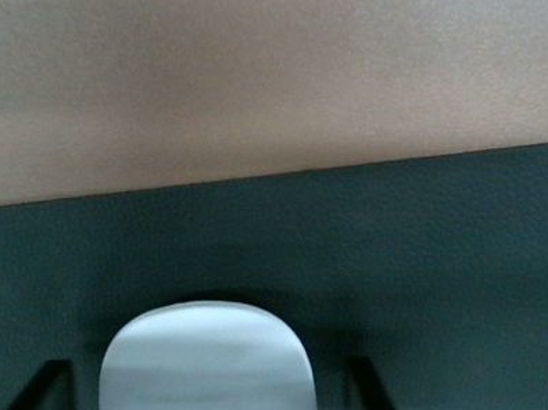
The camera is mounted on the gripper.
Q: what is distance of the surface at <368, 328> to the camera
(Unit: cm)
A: 15.9 cm
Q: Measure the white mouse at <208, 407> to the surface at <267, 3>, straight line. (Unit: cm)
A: 11.2 cm
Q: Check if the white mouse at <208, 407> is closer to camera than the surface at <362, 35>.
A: no
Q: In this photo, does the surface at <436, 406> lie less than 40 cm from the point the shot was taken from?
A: yes
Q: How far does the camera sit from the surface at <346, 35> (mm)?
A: 125 mm
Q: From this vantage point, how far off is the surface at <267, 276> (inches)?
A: 6.0 in
